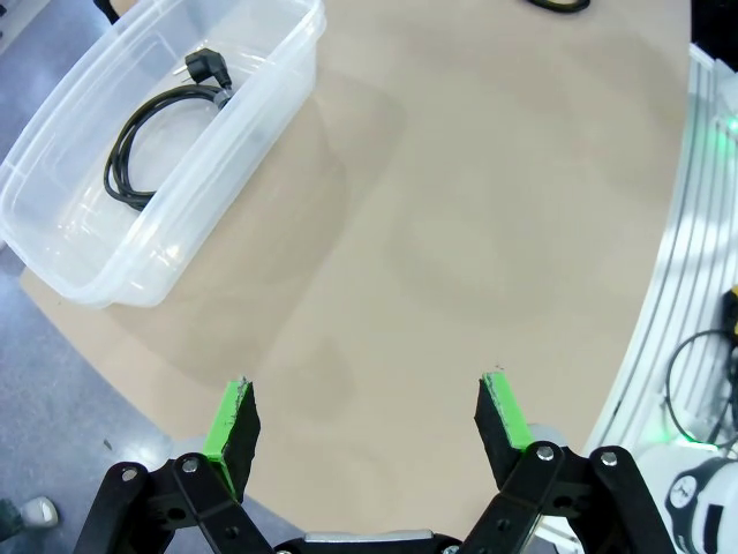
What depth would a depth sensor at the camera report for the surface at <403, 53>, in cm? Answer in a sentence.
Answer: The camera depth at the surface at <403, 53> is 42.5 cm.
Camera distance of the surface at <323, 119>, in cm? Answer in a sentence.
Answer: Along the camera's viewing axis, the surface at <323, 119> is 40.3 cm out.
If I'm looking through this camera, how far away is the surface at <466, 395>, in cm? Answer in a sentence.
Answer: The surface at <466, 395> lies at roughly 33.4 cm from the camera.
What's the range from the camera to the surface at <567, 221>, in cm? Answer in a sentence.
Answer: Seen from the camera, the surface at <567, 221> lies at a depth of 37.2 cm.
From the surface at <403, 53>, how far is the surface at <466, 395>, in cm? Answer in a sentence.
Answer: The segment joining the surface at <403, 53> and the surface at <466, 395> has a length of 36.8 cm.
